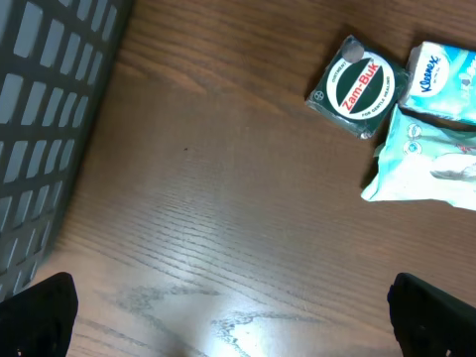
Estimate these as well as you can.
Compute the distance along the gripper's forward axis from the finger tips to the grey lattice basket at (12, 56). Measure in inches. Format: JSON

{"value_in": 3.7}

What is the forward (approach-axis) distance from the jaw tips to the Kleenex pack at (459, 79) (inches)? Format: JSON

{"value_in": 7.7}

How far should the fingers shift up or down, in the wrist frame, to be in line with the Kleenex pack at (459, 79) (inches)? Format: JSON Use signs: + is up.

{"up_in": 1.2}

left/right distance from the fingertips to the Kleenex pack at (459, 79)
Measure in inches. Format: JSON Positive means right.

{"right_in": 7.3}

The grey lattice basket - up or down from the gripper axis in the wrist image? Format: JSON

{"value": "up"}

